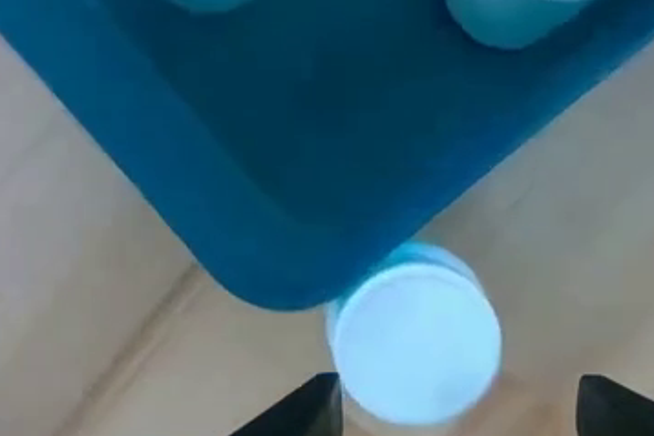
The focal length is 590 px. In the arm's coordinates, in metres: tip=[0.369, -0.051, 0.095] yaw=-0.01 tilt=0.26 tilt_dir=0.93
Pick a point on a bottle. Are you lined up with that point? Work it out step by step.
Bottle: at (510, 0)
Going straight down, the gripper lands at: (443, 379)
Error right in the picture ~ 0.023 m
Error up in the picture ~ 0.088 m
Picture right, in the arm's axes = (cos(yaw), sin(yaw)) = (cos(-0.01), sin(-0.01)) = (1.000, -0.010)
Picture up, in the arm's axes = (-sin(yaw), cos(yaw)) = (0.010, 1.000)
Move = error right * picture right + error up * picture up = 0.023 * (1.000, -0.010) + 0.088 * (0.010, 1.000) = (0.024, 0.088) m
Goal = tip + move = (0.369, -0.051) + (0.024, 0.088) = (0.393, 0.037) m
Distance to move = sqrt(0.024**2 + 0.088**2) = 0.091 m
Lined up (within 0.02 m)? 0.091 >= 0.02, so no
